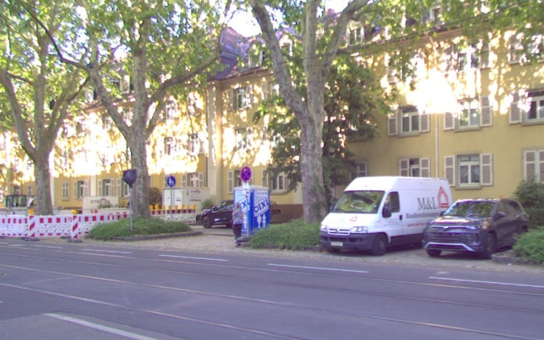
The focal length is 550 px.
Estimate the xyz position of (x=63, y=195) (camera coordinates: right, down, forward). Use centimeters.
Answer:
(-2020, 244, 5615)

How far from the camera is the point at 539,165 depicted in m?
25.1

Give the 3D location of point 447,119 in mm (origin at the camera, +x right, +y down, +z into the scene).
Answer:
(9298, -2595, 28462)

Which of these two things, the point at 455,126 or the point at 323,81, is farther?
the point at 455,126

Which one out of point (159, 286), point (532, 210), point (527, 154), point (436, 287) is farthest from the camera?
point (527, 154)

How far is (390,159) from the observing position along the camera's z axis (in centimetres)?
3090

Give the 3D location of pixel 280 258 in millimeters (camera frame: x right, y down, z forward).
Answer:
(288, 2665, 17113)

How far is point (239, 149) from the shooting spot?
40.2 meters

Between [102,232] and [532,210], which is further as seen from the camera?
[102,232]

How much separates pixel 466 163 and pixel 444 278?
18477 millimetres

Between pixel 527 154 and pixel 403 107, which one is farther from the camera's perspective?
pixel 403 107

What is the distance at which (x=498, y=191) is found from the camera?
2650 cm

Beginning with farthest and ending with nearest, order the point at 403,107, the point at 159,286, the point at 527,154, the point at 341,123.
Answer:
the point at 341,123 > the point at 403,107 > the point at 527,154 > the point at 159,286

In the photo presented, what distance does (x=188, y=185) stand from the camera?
141 ft

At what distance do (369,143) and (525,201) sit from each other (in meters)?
8.86

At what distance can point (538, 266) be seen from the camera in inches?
491

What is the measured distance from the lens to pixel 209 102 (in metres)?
41.3

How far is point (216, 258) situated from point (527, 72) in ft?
59.5

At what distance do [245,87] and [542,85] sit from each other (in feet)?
67.0

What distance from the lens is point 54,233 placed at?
103 ft

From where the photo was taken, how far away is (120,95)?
42.4 meters

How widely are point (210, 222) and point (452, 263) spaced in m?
19.5

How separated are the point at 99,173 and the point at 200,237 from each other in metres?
27.6
